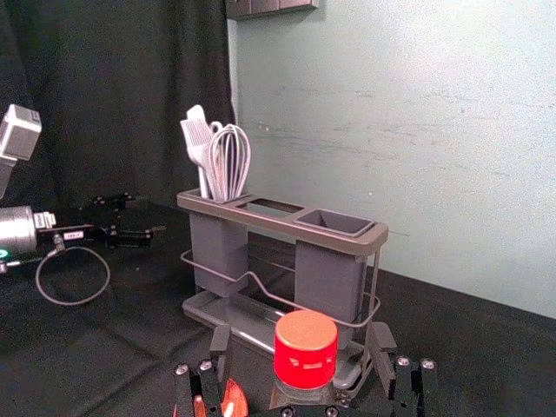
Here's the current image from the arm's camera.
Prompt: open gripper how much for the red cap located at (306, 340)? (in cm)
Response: Approximately 2.7 cm.

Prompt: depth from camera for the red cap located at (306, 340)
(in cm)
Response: 14.7 cm, roughly.

